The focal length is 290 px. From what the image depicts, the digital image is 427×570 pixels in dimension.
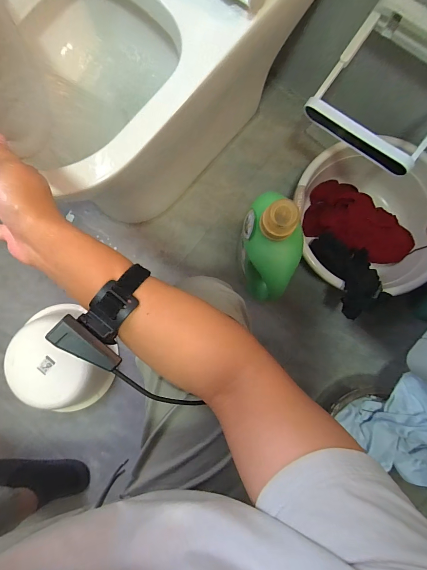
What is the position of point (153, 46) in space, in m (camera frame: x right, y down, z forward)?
(-0.117, -0.466, 0.563)

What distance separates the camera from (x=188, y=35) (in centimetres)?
43.5

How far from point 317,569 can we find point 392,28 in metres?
0.781

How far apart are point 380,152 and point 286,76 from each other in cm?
42.7

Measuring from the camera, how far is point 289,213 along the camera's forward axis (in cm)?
47.1

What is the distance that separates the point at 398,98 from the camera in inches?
26.84

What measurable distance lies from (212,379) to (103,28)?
26.64 inches

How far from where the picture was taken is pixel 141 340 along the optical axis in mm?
282

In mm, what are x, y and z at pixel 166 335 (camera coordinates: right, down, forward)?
(-45, 48, 275)

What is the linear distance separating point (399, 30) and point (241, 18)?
31.4cm

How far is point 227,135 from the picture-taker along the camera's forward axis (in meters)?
0.790

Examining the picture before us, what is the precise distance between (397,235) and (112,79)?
30.28 inches

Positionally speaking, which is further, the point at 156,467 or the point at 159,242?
the point at 159,242

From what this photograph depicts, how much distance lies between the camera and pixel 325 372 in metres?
0.799

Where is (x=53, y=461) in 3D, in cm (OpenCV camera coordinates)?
(-43.5, 48.2, 78.7)

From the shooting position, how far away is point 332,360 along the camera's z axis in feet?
2.673

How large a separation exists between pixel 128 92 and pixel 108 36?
98mm

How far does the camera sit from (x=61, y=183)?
0.416 meters

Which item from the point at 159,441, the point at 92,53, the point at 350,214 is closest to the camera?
the point at 159,441

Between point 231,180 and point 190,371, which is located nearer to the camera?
point 190,371

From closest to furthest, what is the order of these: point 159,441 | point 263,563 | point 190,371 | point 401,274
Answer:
point 263,563 < point 190,371 < point 159,441 < point 401,274

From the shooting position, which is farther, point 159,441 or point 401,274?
point 401,274

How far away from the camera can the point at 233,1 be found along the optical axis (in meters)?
0.432
